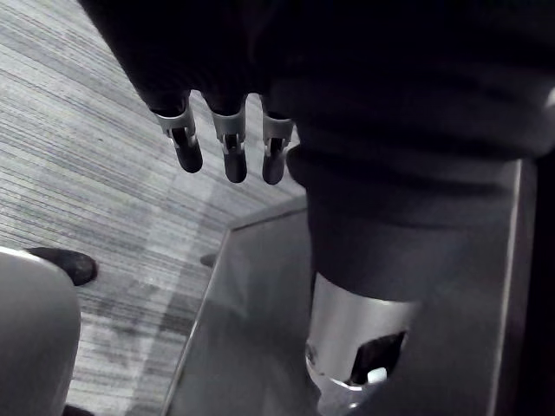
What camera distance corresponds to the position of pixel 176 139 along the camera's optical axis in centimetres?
15.5

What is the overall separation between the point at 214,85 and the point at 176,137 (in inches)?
3.78

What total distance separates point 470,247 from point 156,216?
579 mm

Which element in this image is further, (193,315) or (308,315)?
(193,315)

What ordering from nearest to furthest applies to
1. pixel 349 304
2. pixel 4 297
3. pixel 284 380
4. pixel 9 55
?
1. pixel 349 304
2. pixel 4 297
3. pixel 284 380
4. pixel 9 55

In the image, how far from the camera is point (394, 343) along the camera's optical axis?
0.274 feet

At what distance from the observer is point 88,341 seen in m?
0.49

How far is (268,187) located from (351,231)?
0.63 meters

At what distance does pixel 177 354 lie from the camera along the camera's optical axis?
22.00 inches

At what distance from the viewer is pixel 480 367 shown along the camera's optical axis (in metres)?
0.08

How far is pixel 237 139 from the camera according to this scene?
16.4 centimetres

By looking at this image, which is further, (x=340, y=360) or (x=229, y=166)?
(x=229, y=166)

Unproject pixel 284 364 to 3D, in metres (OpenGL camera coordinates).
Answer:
(0.000, -0.099, -0.174)

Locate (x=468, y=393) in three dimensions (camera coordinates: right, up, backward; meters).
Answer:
(0.058, -0.056, -0.082)

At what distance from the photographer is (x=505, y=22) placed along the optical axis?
38 mm

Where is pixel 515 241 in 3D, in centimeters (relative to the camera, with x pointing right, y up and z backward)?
(7.6, -0.9, -8.7)

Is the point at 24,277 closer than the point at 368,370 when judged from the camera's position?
No

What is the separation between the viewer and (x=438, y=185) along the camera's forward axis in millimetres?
54

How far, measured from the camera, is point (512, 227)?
3.50 inches

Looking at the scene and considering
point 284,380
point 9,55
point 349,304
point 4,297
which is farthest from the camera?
point 9,55

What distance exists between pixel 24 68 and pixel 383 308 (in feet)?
2.37

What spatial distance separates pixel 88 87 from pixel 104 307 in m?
0.44
